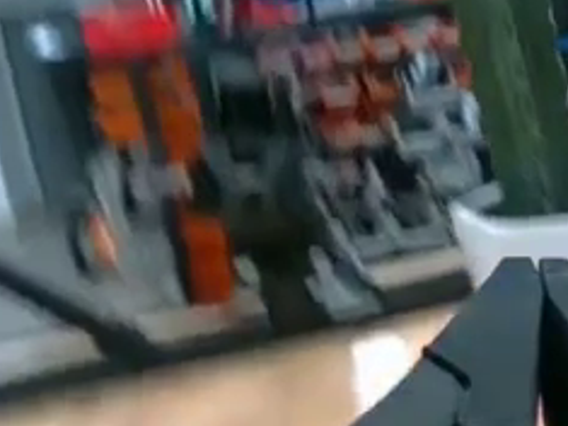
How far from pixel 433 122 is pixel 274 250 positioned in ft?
5.723

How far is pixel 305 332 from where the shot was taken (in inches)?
30.65

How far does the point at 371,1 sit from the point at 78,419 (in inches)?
74.84

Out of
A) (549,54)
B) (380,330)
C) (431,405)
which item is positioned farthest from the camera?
(380,330)

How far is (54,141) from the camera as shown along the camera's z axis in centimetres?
446.9

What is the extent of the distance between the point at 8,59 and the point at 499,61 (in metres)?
4.104

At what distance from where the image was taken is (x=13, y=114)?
4288mm

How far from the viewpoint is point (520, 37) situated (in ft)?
1.596

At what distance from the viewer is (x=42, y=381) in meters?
0.782

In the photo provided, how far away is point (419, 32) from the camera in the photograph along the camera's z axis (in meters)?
2.364

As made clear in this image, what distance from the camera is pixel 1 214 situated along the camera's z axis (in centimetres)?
447.4

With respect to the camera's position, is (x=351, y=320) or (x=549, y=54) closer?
(x=549, y=54)

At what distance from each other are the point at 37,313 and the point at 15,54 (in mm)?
3799

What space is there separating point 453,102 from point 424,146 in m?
0.165

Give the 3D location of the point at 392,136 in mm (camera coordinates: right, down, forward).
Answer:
(345, -240, 2453)

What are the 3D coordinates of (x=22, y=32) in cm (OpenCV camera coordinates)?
(-127.0, -90.9, 420.5)

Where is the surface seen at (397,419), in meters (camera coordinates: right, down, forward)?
(0.009, 0.016, 0.063)

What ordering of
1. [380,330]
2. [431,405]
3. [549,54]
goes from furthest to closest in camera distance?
[380,330]
[549,54]
[431,405]

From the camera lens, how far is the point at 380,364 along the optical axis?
67.7 cm

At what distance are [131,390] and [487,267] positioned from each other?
37.6cm

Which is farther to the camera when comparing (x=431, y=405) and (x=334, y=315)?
(x=334, y=315)

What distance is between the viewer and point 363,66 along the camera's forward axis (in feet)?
7.935
